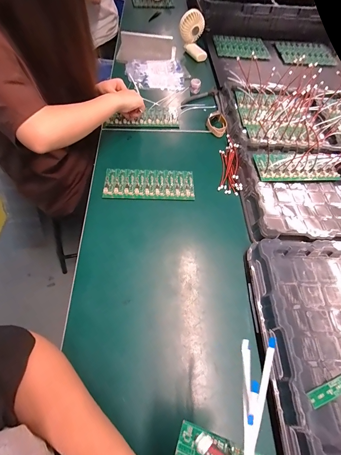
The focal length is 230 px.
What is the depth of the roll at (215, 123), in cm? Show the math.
Edges: (217, 110), (217, 137)
Actual span ≈ 7.2 cm
Span in pixels = 137 - 110 = 27 px
Depth = focal length * actual span / span in pixels = 230 * 7.2 / 27 = 61.3 cm
